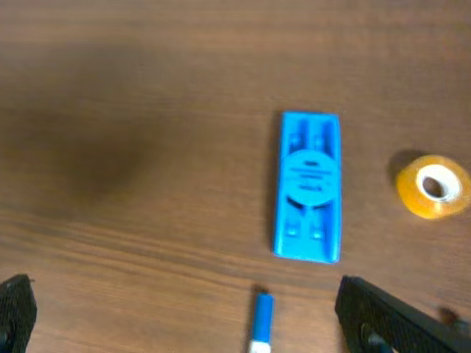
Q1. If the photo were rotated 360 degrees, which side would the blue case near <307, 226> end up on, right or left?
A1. right

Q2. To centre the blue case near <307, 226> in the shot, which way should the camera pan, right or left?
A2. right

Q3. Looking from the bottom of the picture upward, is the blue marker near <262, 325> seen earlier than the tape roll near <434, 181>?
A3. yes

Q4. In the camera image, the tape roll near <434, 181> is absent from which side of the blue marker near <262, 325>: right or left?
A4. left

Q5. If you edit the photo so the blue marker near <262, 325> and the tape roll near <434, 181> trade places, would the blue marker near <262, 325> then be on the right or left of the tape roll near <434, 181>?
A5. right

